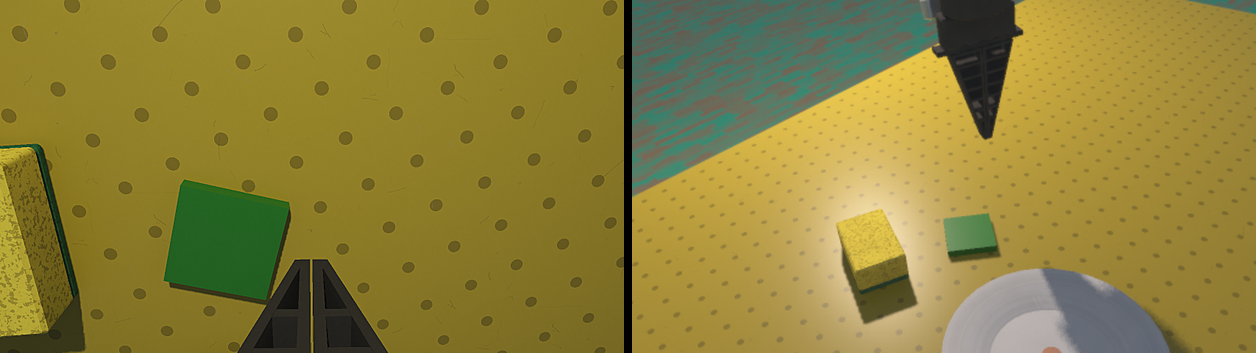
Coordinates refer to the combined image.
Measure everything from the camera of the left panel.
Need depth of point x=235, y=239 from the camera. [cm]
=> 24.6 cm
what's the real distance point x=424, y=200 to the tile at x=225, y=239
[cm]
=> 11.3 cm
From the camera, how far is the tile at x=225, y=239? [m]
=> 0.246 m
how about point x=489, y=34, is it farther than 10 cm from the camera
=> yes
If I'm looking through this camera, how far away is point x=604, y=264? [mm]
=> 275 mm
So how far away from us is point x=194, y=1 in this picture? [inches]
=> 8.5 in
